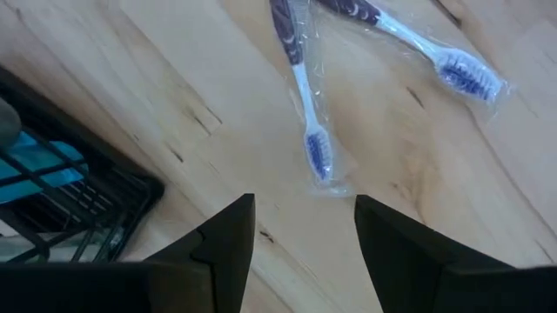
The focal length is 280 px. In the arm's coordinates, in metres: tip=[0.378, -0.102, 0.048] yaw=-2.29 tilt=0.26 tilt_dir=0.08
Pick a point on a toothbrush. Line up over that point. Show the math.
Toothbrush: pixel (316, 136)
Where the gripper would land: (314, 173)
Gap right in the image ≈ 0.000 m
Gap up in the image ≈ 0.021 m
Image right, in the arm's axes = (cos(yaw), sin(yaw)) = (cos(-2.29), sin(-2.29)) = (-0.659, -0.752)
Image up, in the arm's axes = (-sin(yaw), cos(yaw)) = (0.752, -0.659)
Move = gap right × image right + gap up × image up = 0.000 × (-0.659, -0.752) + 0.021 × (0.752, -0.659) = (0.016, -0.014) m
Goal = tip + move = (0.378, -0.102) + (0.016, -0.014) = (0.394, -0.116) m
Length of the move = √(0.016² + (-0.014)²) = 0.021 m
Already lined up (within 0.02 m)? 0.021 ≥ 0.02, so no
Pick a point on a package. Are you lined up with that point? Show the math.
Package: pixel (332, 168)
Where the gripper would land: (314, 173)
Gap right in the image ≈ 0.009 m
Gap up in the image ≈ 0.003 m
Image right, in the arm's axes = (cos(yaw), sin(yaw)) = (cos(-2.29), sin(-2.29)) = (-0.659, -0.752)
Image up, in the arm's axes = (-sin(yaw), cos(yaw)) = (0.752, -0.659)
Move = gap right × image right + gap up × image up = 0.009 × (-0.659, -0.752) + 0.003 × (0.752, -0.659) = (-0.004, -0.009) m
Goal = tip + move = (0.378, -0.102) + (-0.004, -0.009) = (0.374, -0.111) m
Length of the move = √((-0.004)² + (-0.009)²) = 0.010 m
Lined up (within 0.02 m)? 0.010 < 0.02, so yes
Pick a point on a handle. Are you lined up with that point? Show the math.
Handle: pixel (283, 18)
Where the gripper would land: (314, 173)
Gap right in the image ≈ -0.019 m
Gap up in the image ≈ 0.083 m
Image right, in the arm's axes = (cos(yaw), sin(yaw)) = (cos(-2.29), sin(-2.29)) = (-0.659, -0.752)
Image up, in the arm's axes = (-sin(yaw), cos(yaw)) = (0.752, -0.659)
Move = gap right × image right + gap up × image up = -0.019 × (-0.659, -0.752) + 0.083 × (0.752, -0.659) = (0.075, -0.040) m
Goal = tip + move = (0.378, -0.102) + (0.075, -0.040) = (0.453, -0.142) m
Length of the move = √(0.075² + (-0.040)²) = 0.085 m
Lined up (within 0.02 m)? 0.085 ≥ 0.02, so no
